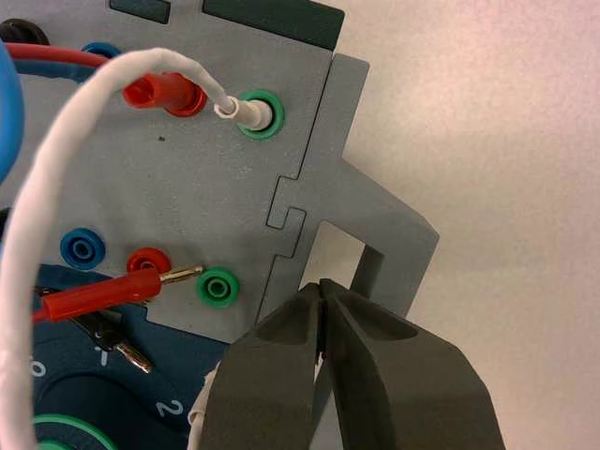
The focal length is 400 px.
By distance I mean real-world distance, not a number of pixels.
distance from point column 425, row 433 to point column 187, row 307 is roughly 90 mm
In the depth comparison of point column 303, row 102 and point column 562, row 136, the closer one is point column 303, row 102.
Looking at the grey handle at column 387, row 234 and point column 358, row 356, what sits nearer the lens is point column 358, row 356.
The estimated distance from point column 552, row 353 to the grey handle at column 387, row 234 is 179 mm.
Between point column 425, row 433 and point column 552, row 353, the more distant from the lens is point column 552, row 353.
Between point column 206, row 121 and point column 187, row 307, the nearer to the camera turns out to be point column 206, row 121.
